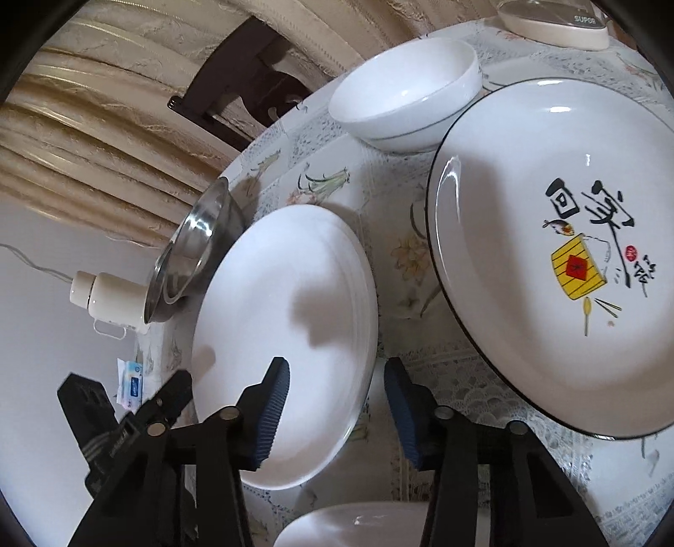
Of the spot at pixel (318, 317) and the spot at pixel (554, 368), the one sitting further away is the spot at pixel (318, 317).
The camera sees the spot at pixel (254, 507) at a depth of 15.3 cm.
From the viewpoint of this photo, the spot at pixel (472, 310) is 8.2 cm away.
Of the spot at pixel (256, 433) and the spot at pixel (383, 289), the one farther from the camera is the spot at pixel (383, 289).
In camera coordinates, the spot at pixel (436, 227) has a depth of 9.7 cm.
